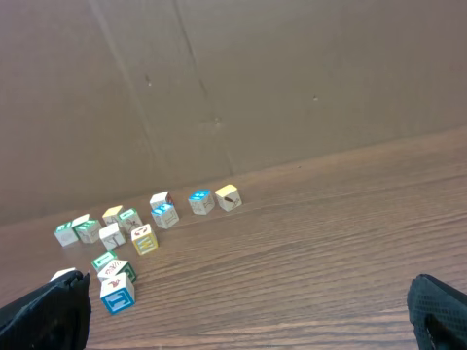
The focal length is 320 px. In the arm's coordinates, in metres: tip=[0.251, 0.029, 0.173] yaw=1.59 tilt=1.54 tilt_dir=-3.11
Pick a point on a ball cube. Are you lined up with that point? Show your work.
Ball cube: pixel (200, 199)
Going straight down, the gripper lands: below the picture
Offset right in the picture ≈ -0.148 m
Offset up in the picture ≈ 0.384 m
Picture right, in the arm's axes = (cos(yaw), sin(yaw)) = (cos(1.59), sin(1.59)) = (-0.019, 1.000)
Picture up, in the arm's axes = (-sin(yaw), cos(yaw)) = (-1.000, -0.019)
Move = offset right × picture right + offset up × picture up = -0.148 × (-0.019, 1.000) + 0.384 × (-1.000, -0.019) = (-0.381, -0.155) m
Goal = tip + move = (0.251, 0.029) + (-0.381, -0.155) = (-0.130, -0.126) m
Distance to move = √((-0.381)² + (-0.155)²) = 0.411 m
Lined up (within 0.02 m)? 0.411 ≥ 0.02, so no
